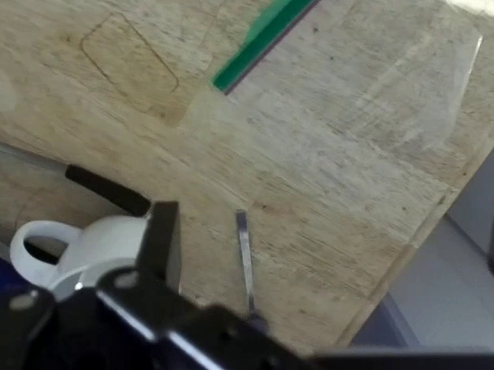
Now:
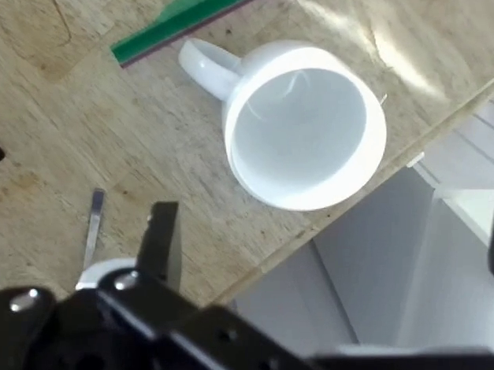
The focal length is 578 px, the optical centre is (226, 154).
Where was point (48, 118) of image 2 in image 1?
[178, 159]
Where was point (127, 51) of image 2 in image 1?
[228, 77]
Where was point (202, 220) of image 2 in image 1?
[342, 212]
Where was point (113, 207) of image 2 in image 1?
[256, 223]
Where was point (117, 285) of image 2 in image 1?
on the gripper
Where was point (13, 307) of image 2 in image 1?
on the gripper
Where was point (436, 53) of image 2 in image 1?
out of view
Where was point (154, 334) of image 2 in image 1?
on the gripper
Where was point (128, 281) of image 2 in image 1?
on the gripper
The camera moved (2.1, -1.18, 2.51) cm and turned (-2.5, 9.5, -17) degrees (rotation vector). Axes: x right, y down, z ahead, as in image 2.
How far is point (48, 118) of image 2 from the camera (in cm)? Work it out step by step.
Match in image 1: (178, 159)
Lens distortion: small
Without the rotation = (178, 159) rotated by (2.5, -9.5, 17) degrees = (85, 105)
Parallax in x = 85 − 48 = 37 px
Pixels from centre = 85 − 226 = -141 px
Depth = (focal length × move right − pixels from centre × move ahead) / parallax = (578 × 2.1 − (-141) × 2.51) / 37 = (1213.8 − (-353.91)) / 37 = 1567.71 / 37 = 42.4 cm
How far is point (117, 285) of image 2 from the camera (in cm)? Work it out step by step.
Match in image 1: it moves with the camera, so can't triangulate
Estimated depth ≈ 11.3 cm
